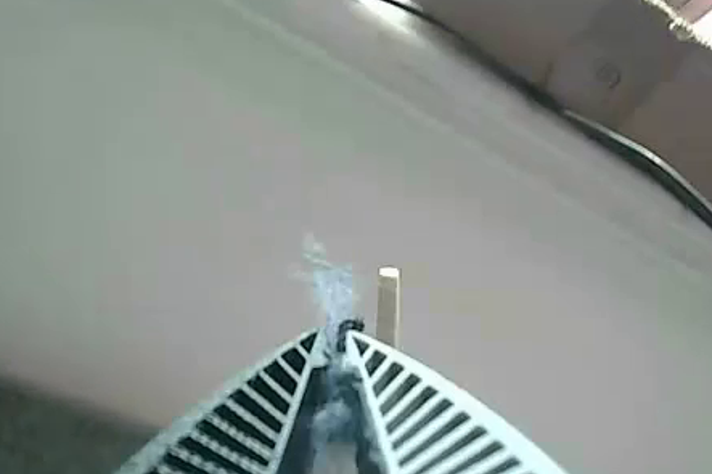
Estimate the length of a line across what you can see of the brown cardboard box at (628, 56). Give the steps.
Real size ≈ 5.1 cm
Opposite edges: (587, 115), (666, 4)
Size in pixels = √((666 - 587)² + (115 - 4)²) = 136 px
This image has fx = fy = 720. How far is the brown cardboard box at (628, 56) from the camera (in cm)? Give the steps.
Depth = focal length × real size / size in pixels = 720 × 5.1 / 136 = 27.0 cm
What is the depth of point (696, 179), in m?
0.314
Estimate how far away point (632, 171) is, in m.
0.311
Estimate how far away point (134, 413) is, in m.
0.413
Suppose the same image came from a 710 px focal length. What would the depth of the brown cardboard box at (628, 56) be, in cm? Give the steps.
Depth = focal length × real size / size in pixels = 710 × 5.1 / 136 = 26.6 cm
